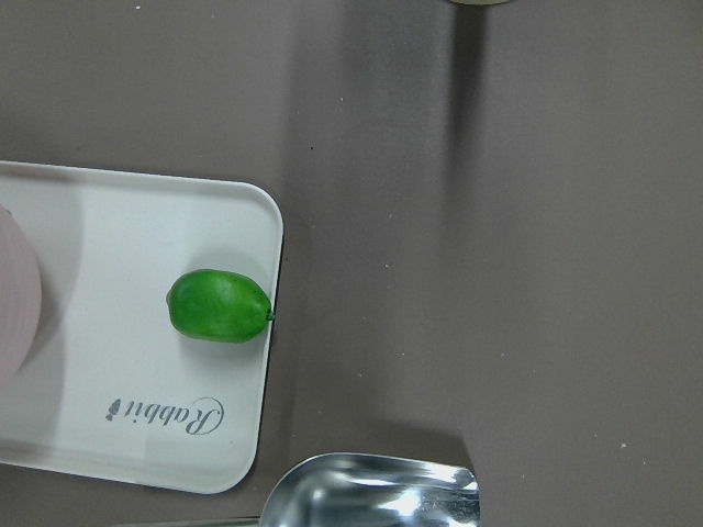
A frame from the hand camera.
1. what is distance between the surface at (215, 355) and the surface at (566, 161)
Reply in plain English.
About 29.2 centimeters apart.
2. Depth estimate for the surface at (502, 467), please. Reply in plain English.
Roughly 35.3 centimeters from the viewpoint.
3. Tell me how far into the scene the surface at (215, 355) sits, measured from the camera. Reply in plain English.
Looks like 37.3 centimeters.
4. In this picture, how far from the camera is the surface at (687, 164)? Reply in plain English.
36.2 centimeters or so.
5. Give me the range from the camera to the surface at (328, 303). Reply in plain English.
I'd say 37.2 centimeters.
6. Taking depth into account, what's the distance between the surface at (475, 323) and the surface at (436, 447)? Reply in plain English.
Roughly 9.1 centimeters in a straight line.
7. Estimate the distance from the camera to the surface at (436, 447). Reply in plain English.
The camera is 35.8 centimeters from the surface at (436, 447).
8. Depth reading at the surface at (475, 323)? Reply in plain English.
36.3 centimeters or so.
